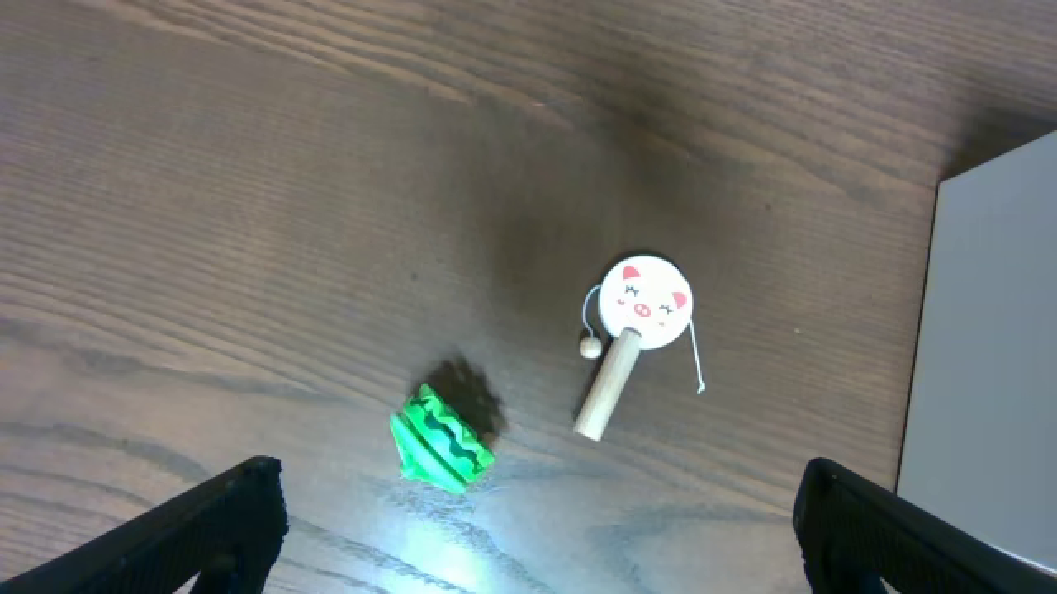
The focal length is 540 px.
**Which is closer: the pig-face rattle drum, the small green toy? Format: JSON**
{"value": "small green toy"}

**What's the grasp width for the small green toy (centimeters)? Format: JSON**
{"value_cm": 4.7}

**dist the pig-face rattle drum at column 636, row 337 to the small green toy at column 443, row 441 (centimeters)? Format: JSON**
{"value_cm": 11.2}

